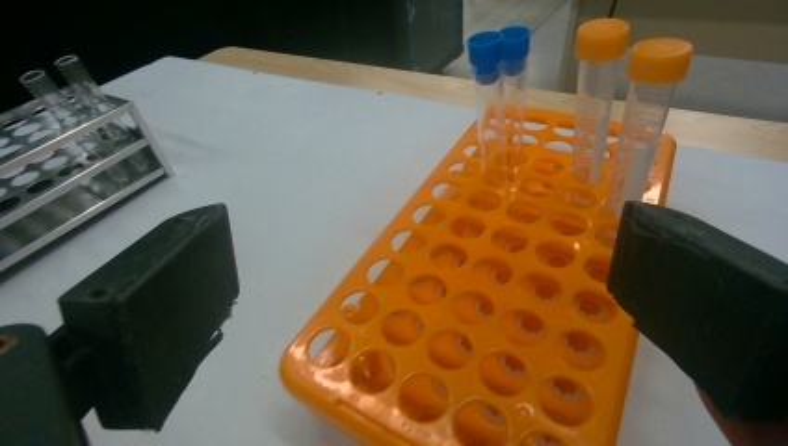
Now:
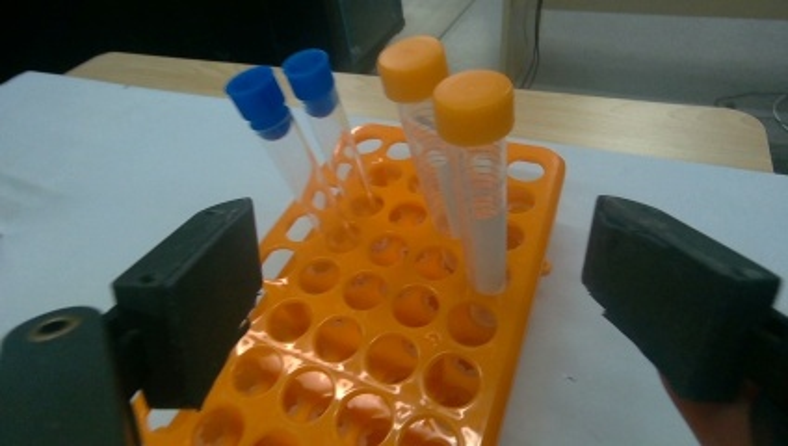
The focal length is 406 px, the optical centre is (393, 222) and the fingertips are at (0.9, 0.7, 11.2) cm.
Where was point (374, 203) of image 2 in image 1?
[520, 156]
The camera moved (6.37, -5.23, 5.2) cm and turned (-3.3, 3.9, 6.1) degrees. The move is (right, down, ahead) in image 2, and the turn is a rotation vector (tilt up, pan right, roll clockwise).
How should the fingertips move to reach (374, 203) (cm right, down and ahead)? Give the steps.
In image 1: (520, 156)
Lens distortion: small
Corrected for the turn = (520, 156) rotated by (3.3, -3.9, -6.1) degrees = (483, 122)
Shift in x = 483 - 374 = 109 px
Pixels from centre = 483 - 393 = 90 px
Depth = (focal length * move right - pixels from centre * move ahead) / shift = (406 * 6.37 - 90 * 5.2) / 109 = (2586.22 - 468) / 109 = 2118.22 / 109 = 19.4 cm
Right of the camera = (x - centre x) * depth / focal length = (374 - 393) * 19.4 / 406 = -0.9 cm
Down from the camera = (y - centre y) * depth / focal length = (203 - 222) * 19.4 / 406 = -0.9 cm
Offset = (right, down, depth) - fingertips = (-0.9, -0.9, 19.4) - (0.9, 0.7, 11.2) = (-1.8, -1.6, 8.2) cm
Is that point where the fingertips would close? no
